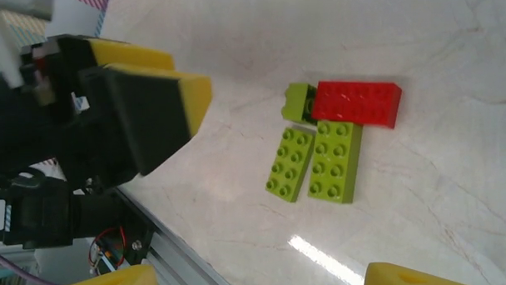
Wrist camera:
Q1. The red lego at (x=369, y=103) is to the right of the end effector, true?
A1. yep

Q2. Estimate how much forward motion is left before the fingertips come level with the red lego at (x=369, y=103). In centimeters, please.
A2. Roughly 16.9 cm ahead of the tips.

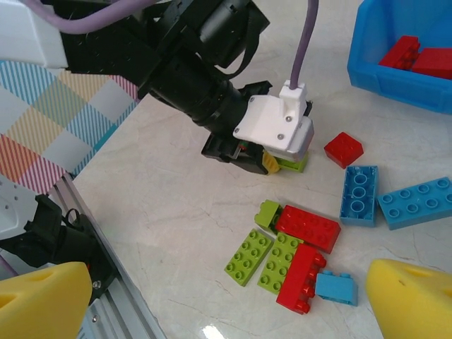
Q3. The green brick at (x=253, y=250) is to the right of the end effector, true?
A3. yep

Q4. Estimate how much forward motion is left before the fingertips come level with the green brick at (x=253, y=250). In centimeters, please.
A4. Roughly 18.7 cm ahead of the tips.

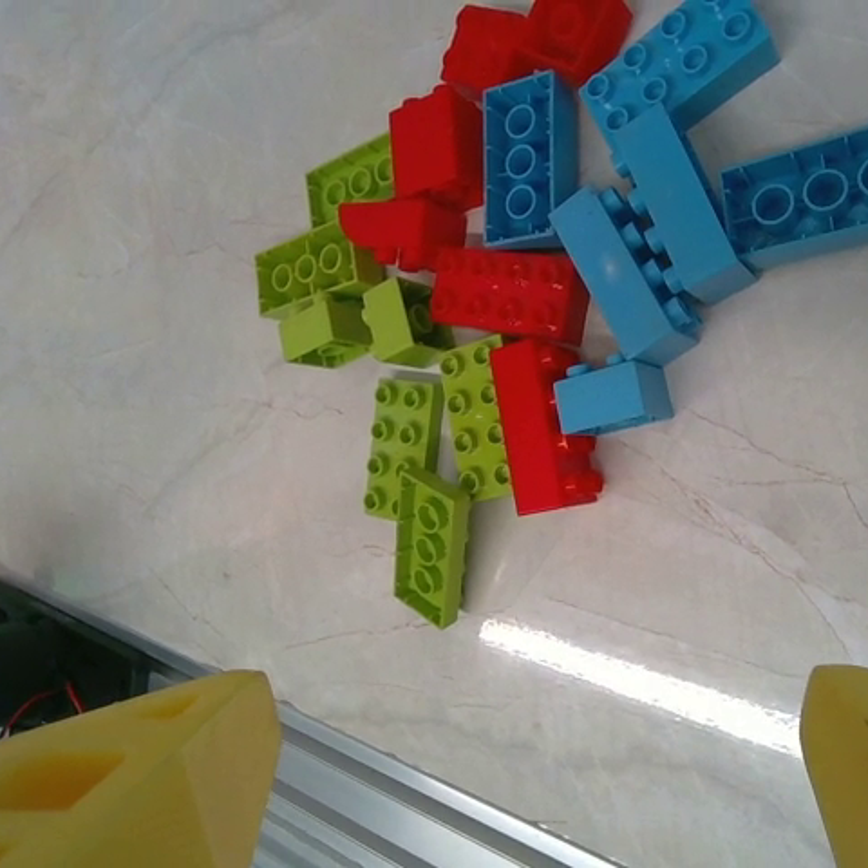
Q5. The lime green studded brick at (x=434, y=507) is to the right of the end effector, true?
A5. nope

Q6. Estimate how much forward motion is left before the fingertips come level with the red block at (x=556, y=478). In centimeters, please.
A6. Roughly 15.5 cm ahead of the tips.

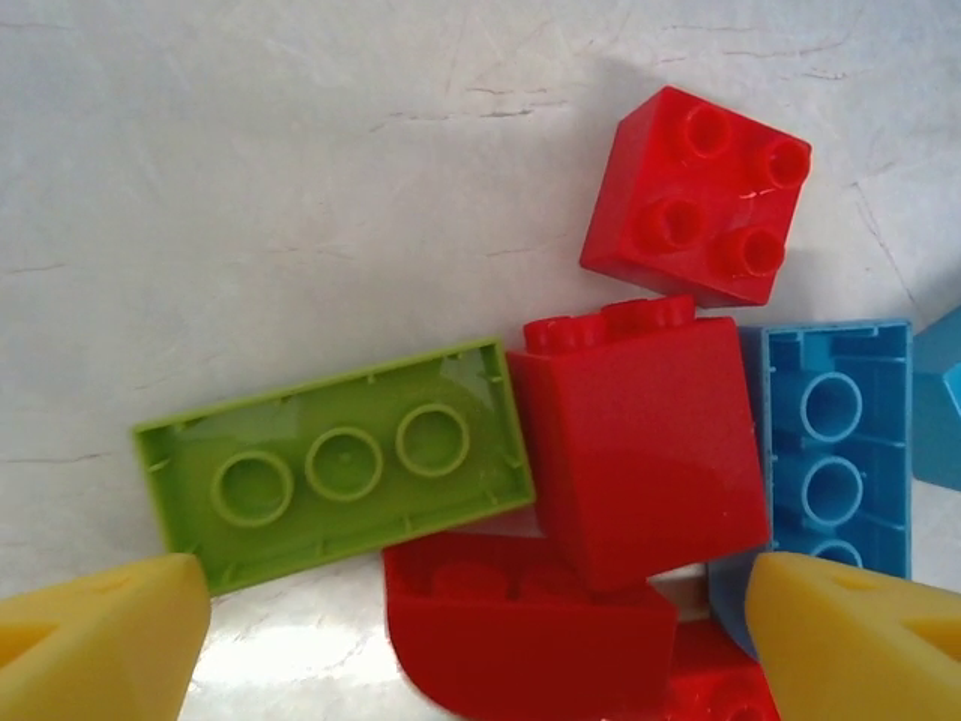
Q7. The green brick at (x=286, y=481) is to the right of the end effector, true?
A7. nope

Q8. Estimate how much forward motion is left before the fingertips come level with the green brick at (x=286, y=481). In centimeters, please.
A8. Roughly 1.3 cm ahead of the tips.

